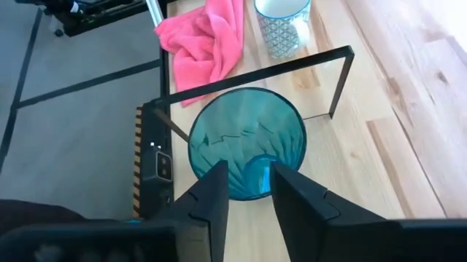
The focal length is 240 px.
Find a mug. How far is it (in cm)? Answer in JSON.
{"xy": [278, 14], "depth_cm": 37.3}
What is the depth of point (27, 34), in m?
2.136
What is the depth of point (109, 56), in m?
1.757
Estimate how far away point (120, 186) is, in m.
1.316
